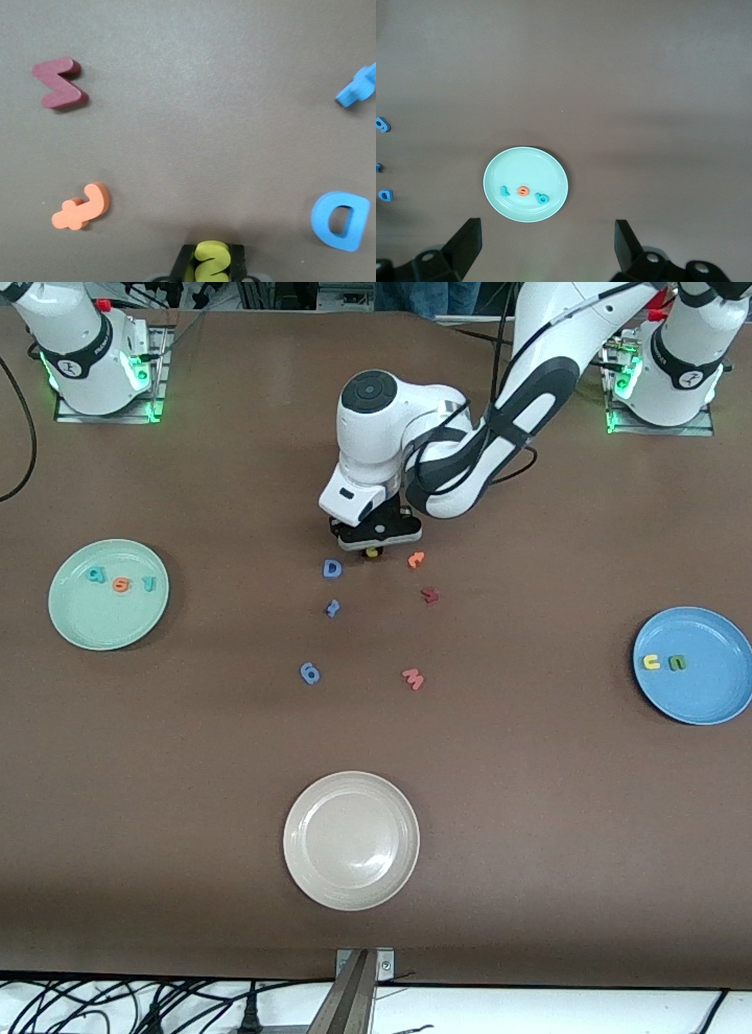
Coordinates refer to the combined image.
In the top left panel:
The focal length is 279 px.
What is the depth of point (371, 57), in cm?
15.8
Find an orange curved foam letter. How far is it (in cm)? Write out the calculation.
Location: (82, 206)
Opposite edges: (56, 228), (108, 190)
Apparent size = sqrt((108 - 56)^2 + (228 - 190)^2) = 64 px
True size: about 3.3 cm
Distance = focal length * true size / apparent size = 279 * 3.3 / 64 = 14.4 cm
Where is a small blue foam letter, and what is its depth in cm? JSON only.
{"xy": [364, 82], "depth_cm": 13.8}
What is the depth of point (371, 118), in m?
0.159
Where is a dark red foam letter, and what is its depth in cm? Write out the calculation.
Location: (60, 84)
Opposite edges: (54, 60), (65, 107)
Apparent size = sqrt((65 - 54)^2 + (107 - 60)^2) = 48 px
True size: about 2.5 cm
Distance = focal length * true size / apparent size = 279 * 2.5 / 48 = 14.5 cm
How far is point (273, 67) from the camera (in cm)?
15.7
